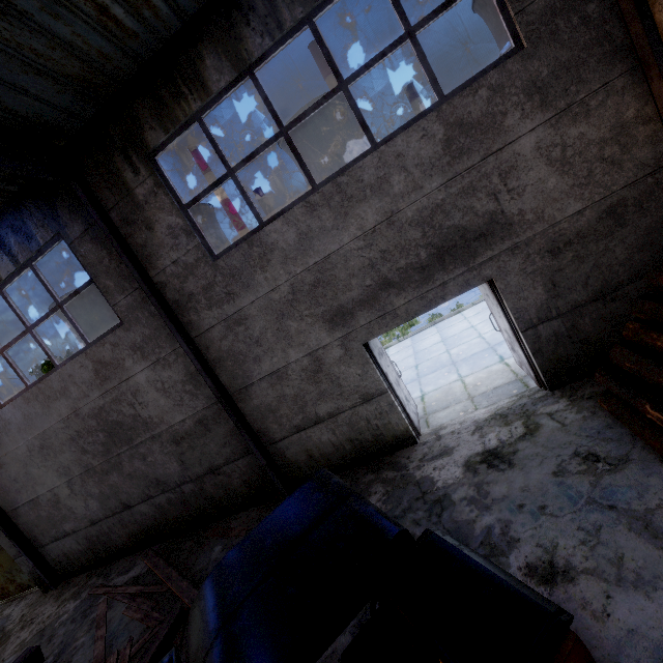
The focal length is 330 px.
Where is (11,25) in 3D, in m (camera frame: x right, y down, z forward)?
(-3.86, -3.70, 4.01)

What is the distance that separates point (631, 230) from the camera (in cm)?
475

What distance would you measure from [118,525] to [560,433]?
392 inches

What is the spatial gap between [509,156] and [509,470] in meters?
4.44

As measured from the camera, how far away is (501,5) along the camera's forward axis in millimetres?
4379

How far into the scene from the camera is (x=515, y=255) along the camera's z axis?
5105 mm

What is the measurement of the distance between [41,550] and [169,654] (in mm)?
10769

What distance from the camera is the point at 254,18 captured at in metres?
4.85

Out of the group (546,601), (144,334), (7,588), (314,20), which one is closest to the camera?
(546,601)

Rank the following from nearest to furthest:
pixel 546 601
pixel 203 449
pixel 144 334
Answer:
pixel 546 601, pixel 144 334, pixel 203 449

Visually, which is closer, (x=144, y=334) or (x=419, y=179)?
(x=419, y=179)

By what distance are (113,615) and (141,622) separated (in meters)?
1.33

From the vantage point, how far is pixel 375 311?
572 cm

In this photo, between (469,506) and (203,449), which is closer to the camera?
(469,506)

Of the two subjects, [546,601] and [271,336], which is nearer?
[546,601]

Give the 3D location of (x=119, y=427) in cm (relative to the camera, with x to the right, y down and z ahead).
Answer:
(-476, 215, 745)

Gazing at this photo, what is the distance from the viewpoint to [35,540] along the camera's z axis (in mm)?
9078

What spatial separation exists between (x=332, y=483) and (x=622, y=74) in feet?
20.1

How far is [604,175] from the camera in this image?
15.2 ft

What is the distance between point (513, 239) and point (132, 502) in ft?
32.4

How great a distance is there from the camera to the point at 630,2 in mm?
3990

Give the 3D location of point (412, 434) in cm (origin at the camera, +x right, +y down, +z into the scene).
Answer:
(153, 194, 623)

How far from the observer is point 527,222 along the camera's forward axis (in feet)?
16.3
